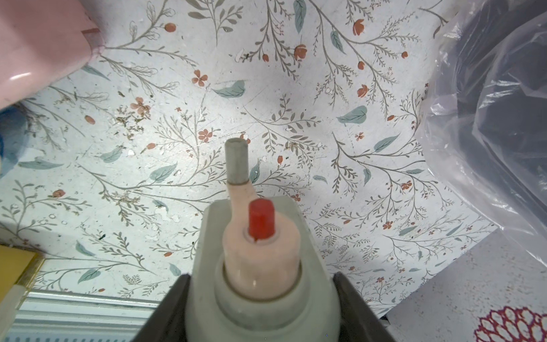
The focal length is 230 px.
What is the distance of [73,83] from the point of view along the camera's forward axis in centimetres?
16.4

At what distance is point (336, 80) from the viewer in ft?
0.690

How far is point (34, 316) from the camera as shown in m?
0.299

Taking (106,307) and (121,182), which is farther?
(106,307)

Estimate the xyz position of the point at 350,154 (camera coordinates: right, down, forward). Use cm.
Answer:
(8.9, -1.8, 26.5)

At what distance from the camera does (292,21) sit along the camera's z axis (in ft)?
0.573

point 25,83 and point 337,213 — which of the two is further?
point 337,213

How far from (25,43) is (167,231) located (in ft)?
0.695

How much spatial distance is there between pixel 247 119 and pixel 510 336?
24.36 inches

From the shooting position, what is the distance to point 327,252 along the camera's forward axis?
0.366 metres

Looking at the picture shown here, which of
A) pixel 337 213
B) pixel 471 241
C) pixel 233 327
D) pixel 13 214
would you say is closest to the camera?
pixel 233 327

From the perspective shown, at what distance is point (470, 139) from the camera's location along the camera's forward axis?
185mm

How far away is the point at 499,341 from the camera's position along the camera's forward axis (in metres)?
0.456

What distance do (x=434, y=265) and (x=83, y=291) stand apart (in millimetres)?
606

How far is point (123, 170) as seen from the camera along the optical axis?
8.38 inches

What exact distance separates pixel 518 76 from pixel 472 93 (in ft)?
0.098

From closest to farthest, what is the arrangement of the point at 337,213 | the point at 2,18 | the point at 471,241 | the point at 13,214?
the point at 2,18, the point at 13,214, the point at 337,213, the point at 471,241

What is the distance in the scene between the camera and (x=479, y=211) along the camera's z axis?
0.690ft

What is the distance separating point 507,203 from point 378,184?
0.426ft

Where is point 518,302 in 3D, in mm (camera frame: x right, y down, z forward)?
(461, 229, 448)

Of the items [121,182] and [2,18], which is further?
[121,182]

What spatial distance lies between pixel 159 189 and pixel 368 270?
0.385 metres

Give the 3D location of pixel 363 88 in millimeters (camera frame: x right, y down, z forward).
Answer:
(88, -77, 221)
